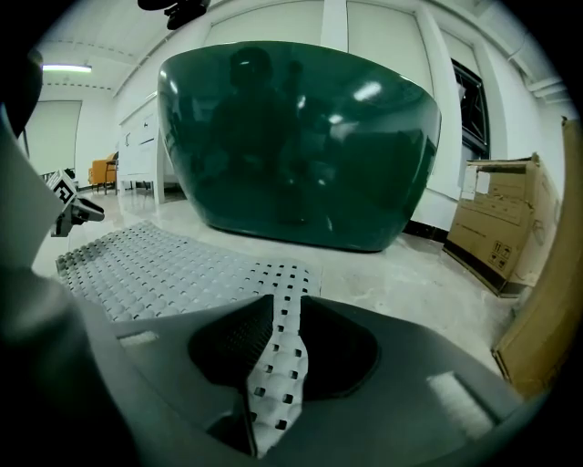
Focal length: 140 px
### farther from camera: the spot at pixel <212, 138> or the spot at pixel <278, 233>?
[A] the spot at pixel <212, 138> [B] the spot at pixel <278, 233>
B

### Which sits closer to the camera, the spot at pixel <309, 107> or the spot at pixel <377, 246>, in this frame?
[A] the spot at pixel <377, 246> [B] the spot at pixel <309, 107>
B

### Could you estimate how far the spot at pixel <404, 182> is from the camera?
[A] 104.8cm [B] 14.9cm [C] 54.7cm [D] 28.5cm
D

